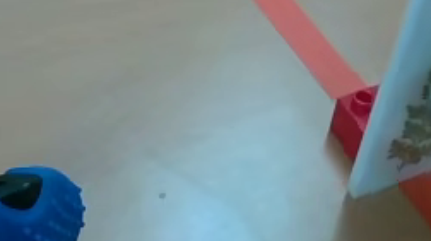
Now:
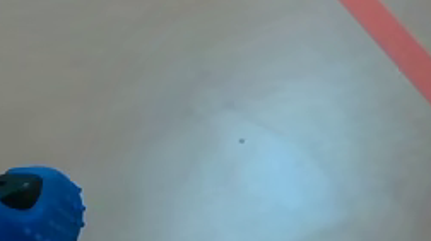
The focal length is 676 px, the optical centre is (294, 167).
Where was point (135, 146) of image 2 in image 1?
hidden
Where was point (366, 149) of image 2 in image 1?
[303, 210]
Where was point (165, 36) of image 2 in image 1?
[85, 72]
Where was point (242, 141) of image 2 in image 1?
[162, 196]
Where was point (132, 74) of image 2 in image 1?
[43, 114]
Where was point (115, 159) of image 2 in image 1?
hidden
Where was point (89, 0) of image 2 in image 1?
[2, 28]
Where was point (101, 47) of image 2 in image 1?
[11, 81]
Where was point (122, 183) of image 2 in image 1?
out of view
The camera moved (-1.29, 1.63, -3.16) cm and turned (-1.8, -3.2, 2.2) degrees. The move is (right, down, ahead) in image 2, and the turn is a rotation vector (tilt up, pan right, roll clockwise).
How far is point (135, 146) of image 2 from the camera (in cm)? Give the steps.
Same point in image 1: hidden, so can't triangulate
Depth ≈ 28.4 cm
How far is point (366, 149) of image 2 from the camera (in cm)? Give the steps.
Same point in image 1: (303, 210)
Lens distortion: small
Corrected for the turn = (303, 210) rotated by (1.8, 3.2, -2.2) degrees = (342, 188)
Parallax in y = 188 - 149 = 39 px
Pixels from centre = 188 - 167 = 21 px
Depth = (focal length * move down - pixels from centre * move ahead) / parallax = (676 * 1.63 - 21 * (-3.16)) / 39 = (1101.88 - (-66.36)) / 39 = 1168.24 / 39 = 30.0 cm
